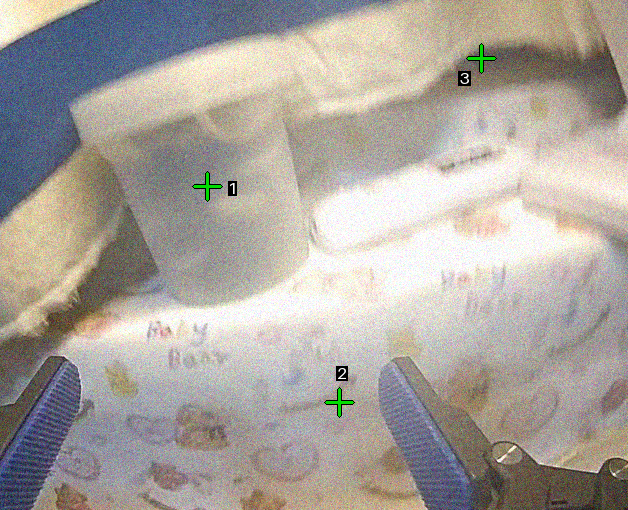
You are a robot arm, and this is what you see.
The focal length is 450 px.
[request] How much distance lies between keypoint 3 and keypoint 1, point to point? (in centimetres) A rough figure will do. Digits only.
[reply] 21
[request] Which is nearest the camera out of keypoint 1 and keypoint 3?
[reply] keypoint 1
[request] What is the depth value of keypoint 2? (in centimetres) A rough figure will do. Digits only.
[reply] 20
